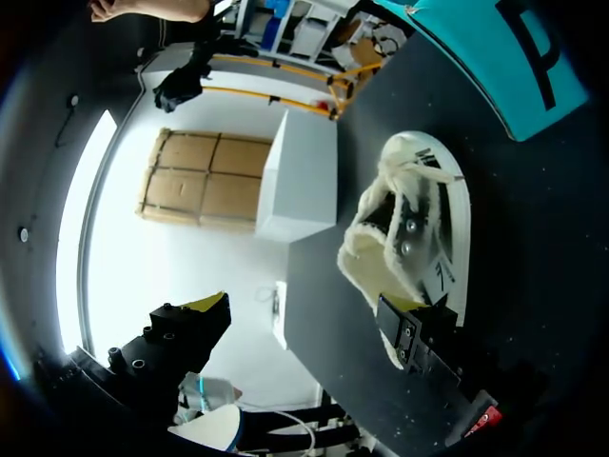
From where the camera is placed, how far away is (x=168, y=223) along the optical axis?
1.370 metres

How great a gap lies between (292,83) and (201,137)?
1056 millimetres

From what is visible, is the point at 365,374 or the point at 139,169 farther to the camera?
the point at 139,169

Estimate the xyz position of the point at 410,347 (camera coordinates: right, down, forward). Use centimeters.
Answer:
(4.3, 5.0, 6.2)

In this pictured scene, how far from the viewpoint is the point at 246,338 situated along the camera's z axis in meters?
1.393

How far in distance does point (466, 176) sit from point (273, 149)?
0.601 m

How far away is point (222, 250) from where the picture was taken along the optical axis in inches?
57.93

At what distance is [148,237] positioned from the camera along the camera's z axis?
4.244 ft

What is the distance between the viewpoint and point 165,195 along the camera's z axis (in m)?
1.289

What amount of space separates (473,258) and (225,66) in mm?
2333

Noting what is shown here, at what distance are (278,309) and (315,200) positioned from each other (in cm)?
118.9

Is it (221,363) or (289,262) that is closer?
(289,262)

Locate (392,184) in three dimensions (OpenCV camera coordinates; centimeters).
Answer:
(7.7, -3.6, 16.0)

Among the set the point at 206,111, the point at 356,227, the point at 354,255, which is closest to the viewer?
the point at 356,227

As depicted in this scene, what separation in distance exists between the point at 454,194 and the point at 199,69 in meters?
1.745

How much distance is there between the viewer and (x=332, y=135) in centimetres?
48.5

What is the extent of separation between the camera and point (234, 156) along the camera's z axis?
1505 mm

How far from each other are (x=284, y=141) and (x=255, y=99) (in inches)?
72.34

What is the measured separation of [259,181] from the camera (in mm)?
1515

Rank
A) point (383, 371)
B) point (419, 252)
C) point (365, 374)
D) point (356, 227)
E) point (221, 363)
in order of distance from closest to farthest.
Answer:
point (419, 252)
point (356, 227)
point (383, 371)
point (365, 374)
point (221, 363)

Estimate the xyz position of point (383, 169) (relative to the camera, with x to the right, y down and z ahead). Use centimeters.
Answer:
(7.4, -5.1, 17.0)

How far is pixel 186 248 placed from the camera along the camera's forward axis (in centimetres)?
138.8

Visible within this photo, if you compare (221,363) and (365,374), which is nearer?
(365,374)
